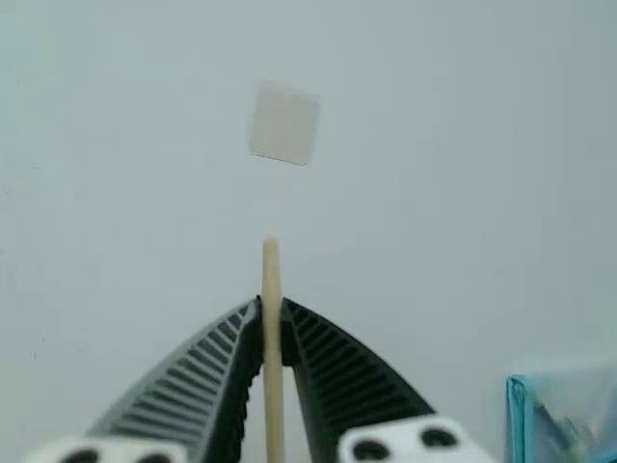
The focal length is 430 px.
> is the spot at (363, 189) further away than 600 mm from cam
Nope
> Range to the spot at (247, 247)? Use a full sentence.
Looking through the camera, the spot at (247, 247) is about 349 mm away.
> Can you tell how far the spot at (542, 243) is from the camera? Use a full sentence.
From the viewpoint of this photo, the spot at (542, 243) is 463 mm away.
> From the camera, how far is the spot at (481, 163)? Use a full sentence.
The estimated depth of the spot at (481, 163) from the camera is 417 mm.
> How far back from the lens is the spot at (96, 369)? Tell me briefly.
The spot at (96, 369) sits 322 mm from the camera.
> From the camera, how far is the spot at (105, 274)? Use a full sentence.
The range from the camera to the spot at (105, 274) is 312 mm.
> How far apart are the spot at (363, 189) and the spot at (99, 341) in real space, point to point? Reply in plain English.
Straight-line distance, the spot at (363, 189) to the spot at (99, 341): 241 mm.
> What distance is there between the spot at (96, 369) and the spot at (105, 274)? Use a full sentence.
The direct distance between the spot at (96, 369) and the spot at (105, 274) works out to 73 mm.
